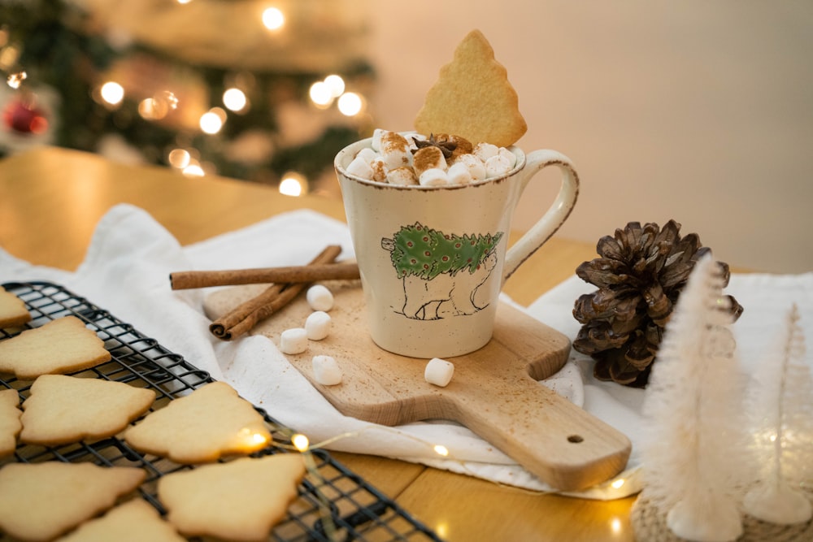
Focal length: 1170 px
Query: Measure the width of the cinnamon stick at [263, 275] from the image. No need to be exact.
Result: 8 millimeters
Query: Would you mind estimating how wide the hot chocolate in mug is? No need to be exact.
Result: 113 millimeters
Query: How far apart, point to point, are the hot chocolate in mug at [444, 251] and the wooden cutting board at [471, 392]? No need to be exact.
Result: 69 millimeters
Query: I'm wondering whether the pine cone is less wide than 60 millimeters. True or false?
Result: false
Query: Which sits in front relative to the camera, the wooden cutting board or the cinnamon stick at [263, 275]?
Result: the wooden cutting board
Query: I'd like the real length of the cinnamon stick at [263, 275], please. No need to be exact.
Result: 107 millimeters
